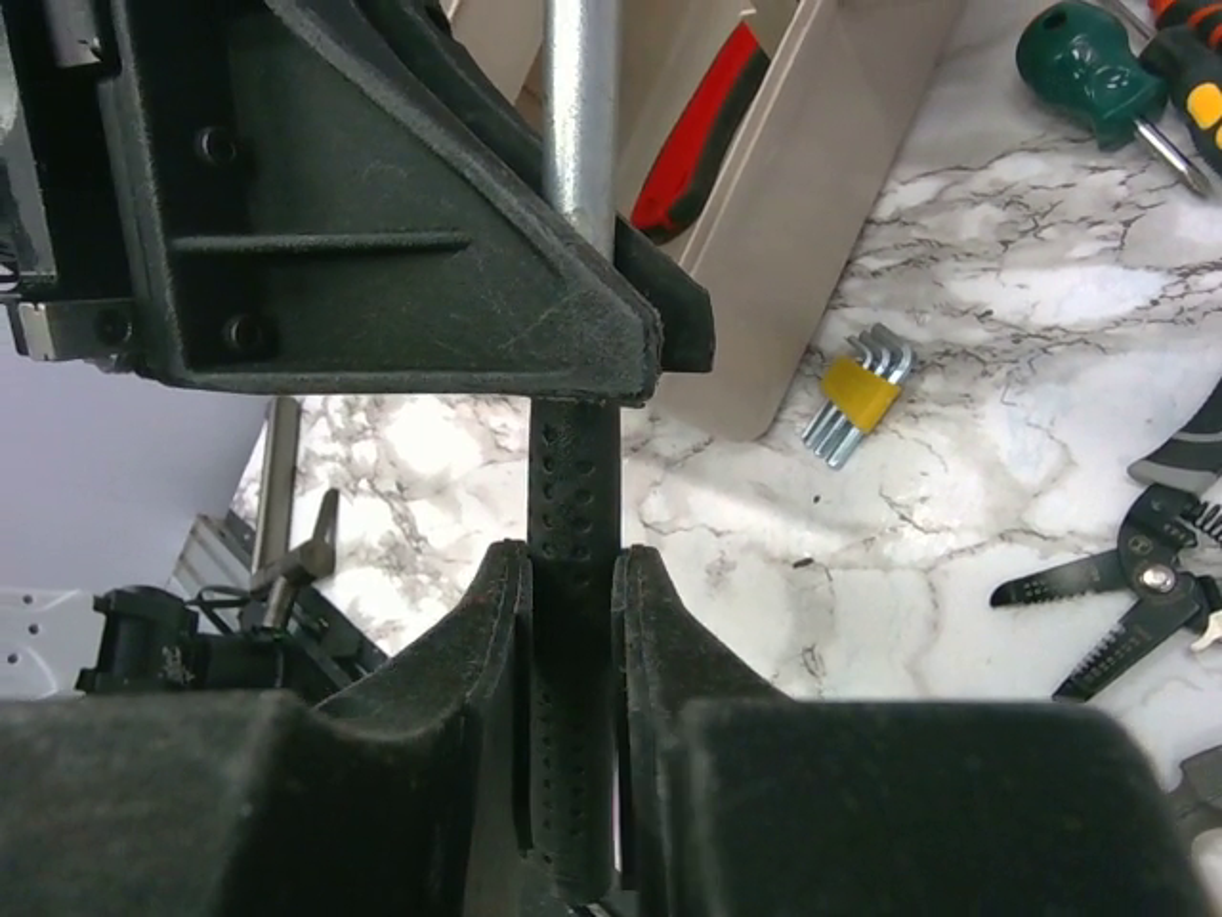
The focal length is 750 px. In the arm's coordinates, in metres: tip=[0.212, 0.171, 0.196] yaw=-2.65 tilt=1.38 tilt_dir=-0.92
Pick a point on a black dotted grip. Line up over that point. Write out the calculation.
Black dotted grip: at (573, 497)
Spot straight below the gripper: (918, 677)
Gap right in the image ≈ 0.014 m, ignoring height (the point only appears left of the landing spot because of the viewpoint)
Gap up in the image ≈ 0.004 m
Image right, in the arm's axes = (cos(yaw), sin(yaw)) = (cos(-2.65), sin(-2.65)) = (-0.882, -0.472)
Image up, in the arm's axes = (-sin(yaw), cos(yaw)) = (0.472, -0.882)
Move = gap right × image right + gap up × image up = 0.014 × (-0.882, -0.472) + 0.004 × (0.472, -0.882) = (-0.010, -0.010) m
Goal = tip + move = (0.212, 0.171) + (-0.010, -0.010) = (0.202, 0.161) m
Distance to move = √((-0.010)² + (-0.010)²) = 0.014 m
Lined up before the move (within 0.02 m)? 0.014 < 0.02, so yes
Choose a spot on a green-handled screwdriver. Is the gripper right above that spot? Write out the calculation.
Green-handled screwdriver: at (1079, 58)
Spot straight below the gripper: (918, 677)
Gap right in the image ≈ 0.112 m
Gap up in the image ≈ 0.207 m
Image right, in the arm's axes = (cos(yaw), sin(yaw)) = (cos(-2.65), sin(-2.65)) = (-0.882, -0.472)
Image up, in the arm's axes = (-sin(yaw), cos(yaw)) = (0.472, -0.882)
Move = gap right × image right + gap up × image up = 0.112 × (-0.882, -0.472) + 0.207 × (0.472, -0.882) = (-0.001, -0.235) m
Goal = tip + move = (0.212, 0.171) + (-0.001, -0.235) = (0.211, -0.064) m
Distance to move = √((-0.001)² + (-0.235)²) = 0.235 m
Lined up (within 0.02 m)? 0.235 ≥ 0.02, so no
